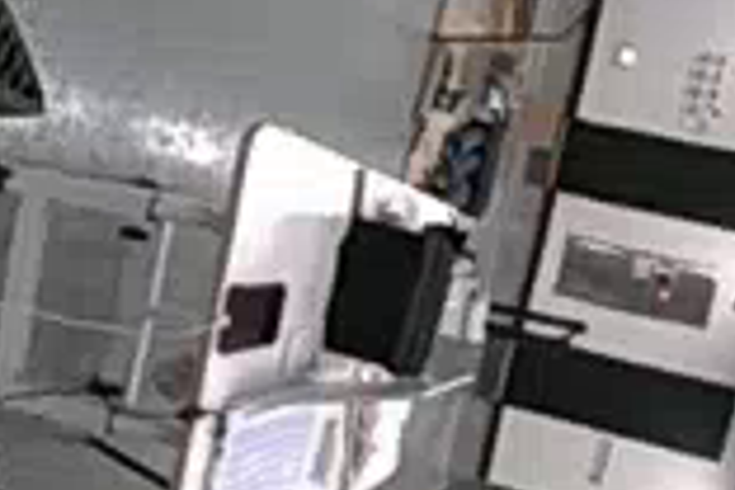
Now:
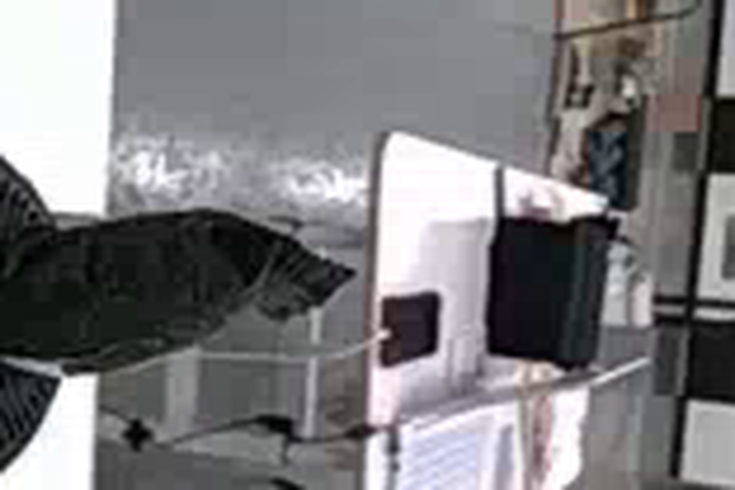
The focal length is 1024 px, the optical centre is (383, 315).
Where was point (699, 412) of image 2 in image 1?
[513, 419]
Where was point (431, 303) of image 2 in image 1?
[275, 295]
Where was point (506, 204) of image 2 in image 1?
[362, 207]
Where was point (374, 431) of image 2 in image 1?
[203, 413]
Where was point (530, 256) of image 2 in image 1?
[377, 260]
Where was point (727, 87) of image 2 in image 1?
[586, 112]
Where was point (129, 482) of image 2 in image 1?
out of view
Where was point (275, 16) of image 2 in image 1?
out of view
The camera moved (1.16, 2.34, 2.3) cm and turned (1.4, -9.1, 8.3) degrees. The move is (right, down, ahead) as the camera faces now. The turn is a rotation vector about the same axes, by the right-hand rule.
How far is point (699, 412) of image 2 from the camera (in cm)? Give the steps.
In image 1: (513, 419)
Lens distortion: small
Without the rotation = (513, 419) rotated by (-1.4, 9.1, -8.3) degrees = (699, 416)
Shift in y = 416 − 412 = 4 px, too small to triangulate
Estimated depth ≈ 890.2 cm
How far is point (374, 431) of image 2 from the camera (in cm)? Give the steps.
In image 1: (203, 413)
Lens distortion: small
Without the rotation = (203, 413) rotated by (-1.4, 9.1, -8.3) degrees = (384, 450)
Shift in y = 450 − 431 = 19 px
Pixels from centre = 450 − 315 = 135 px
Depth = (focal length × move down − pixels from centre × move ahead) ÷ shift = (1024 × 2.34 − 135 × 2.3) ÷ 19 = (2396.16 − 310.5) ÷ 19 = 2085.66 ÷ 19 = 109.8 cm
